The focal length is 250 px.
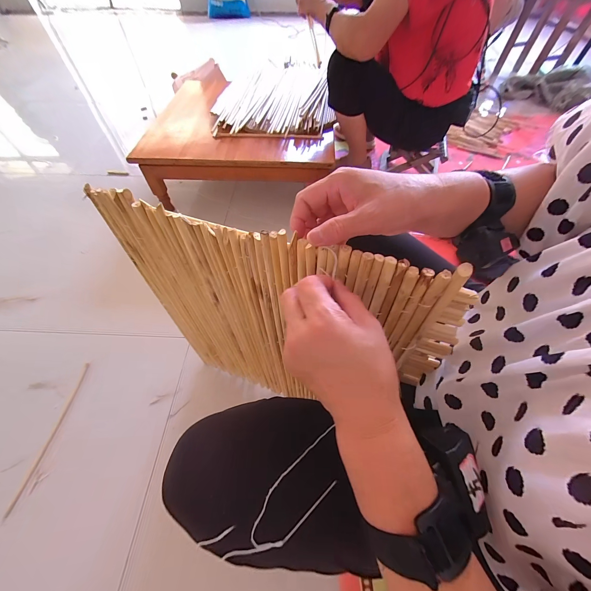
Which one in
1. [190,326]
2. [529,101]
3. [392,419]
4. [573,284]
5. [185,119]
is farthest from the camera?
[529,101]

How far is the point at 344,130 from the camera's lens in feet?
3.24

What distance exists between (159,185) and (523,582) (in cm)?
123.6

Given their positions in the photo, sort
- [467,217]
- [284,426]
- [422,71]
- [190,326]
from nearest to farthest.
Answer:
[467,217]
[284,426]
[190,326]
[422,71]

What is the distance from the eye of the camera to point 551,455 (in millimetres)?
160

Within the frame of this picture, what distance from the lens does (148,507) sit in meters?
0.54

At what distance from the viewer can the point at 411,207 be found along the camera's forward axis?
21.5 cm

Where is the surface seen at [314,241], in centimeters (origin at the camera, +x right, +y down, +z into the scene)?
(1.6, -4.7, 22.0)

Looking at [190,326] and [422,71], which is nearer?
[190,326]

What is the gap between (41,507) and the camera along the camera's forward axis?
545 millimetres

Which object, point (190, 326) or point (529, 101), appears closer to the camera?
point (190, 326)

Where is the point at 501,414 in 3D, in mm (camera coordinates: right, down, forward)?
(179, 103, 220)

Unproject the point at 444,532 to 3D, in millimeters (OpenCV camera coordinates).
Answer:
(96, 152, 163)

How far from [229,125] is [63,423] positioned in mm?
1045

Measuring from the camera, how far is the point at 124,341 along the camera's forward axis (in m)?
0.76

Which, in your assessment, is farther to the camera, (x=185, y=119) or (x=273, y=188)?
(x=185, y=119)

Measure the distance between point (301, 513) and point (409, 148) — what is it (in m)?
1.25

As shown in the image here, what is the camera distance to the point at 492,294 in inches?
11.23

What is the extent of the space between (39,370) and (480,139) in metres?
2.13

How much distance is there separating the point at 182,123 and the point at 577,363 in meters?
1.81

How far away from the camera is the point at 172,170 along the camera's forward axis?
0.89m

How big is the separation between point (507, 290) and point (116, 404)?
33.29 inches

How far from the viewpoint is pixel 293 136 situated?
936 mm
